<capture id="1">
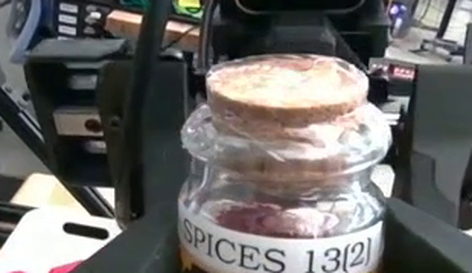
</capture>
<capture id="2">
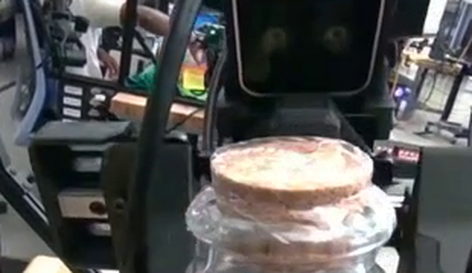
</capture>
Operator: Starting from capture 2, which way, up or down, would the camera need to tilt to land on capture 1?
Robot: down
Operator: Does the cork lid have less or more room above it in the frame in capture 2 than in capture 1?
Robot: more
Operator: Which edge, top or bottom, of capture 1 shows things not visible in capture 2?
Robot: bottom
